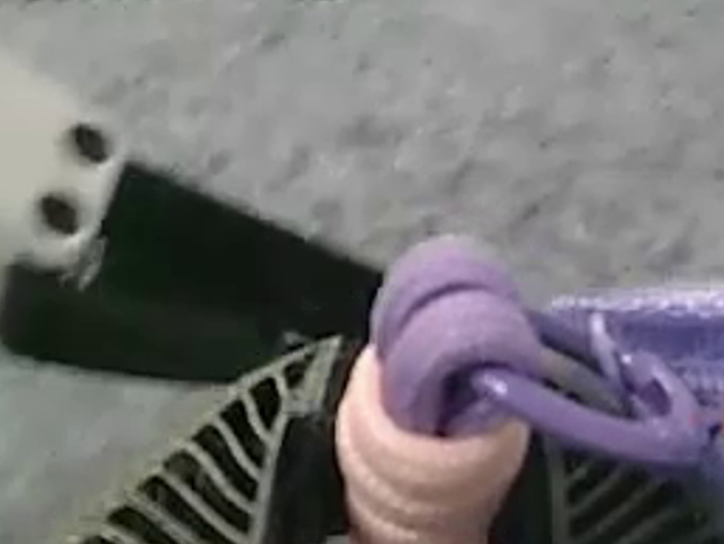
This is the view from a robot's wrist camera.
Input: What's the spatial distance between the point at (x=159, y=243) and the point at (x=654, y=52) (millimetres)? Tell me briefly.
Output: 263 mm
Input: What's the spatial distance between the point at (x=494, y=147) and the point at (x=669, y=162) (millimetres)? Tell me briefly.
Output: 52 mm
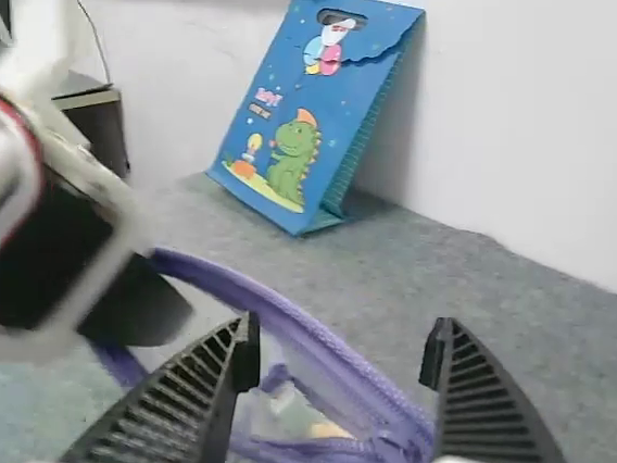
Input: What's the spatial distance between the point at (x=343, y=230) and the point at (x=342, y=10) (millimetres)? Tell me briefly.
Output: 281 mm
Input: What's the spatial distance between the point at (x=312, y=232) and the point at (x=488, y=243) (millimetres)? Tell me briefly.
Output: 186 mm
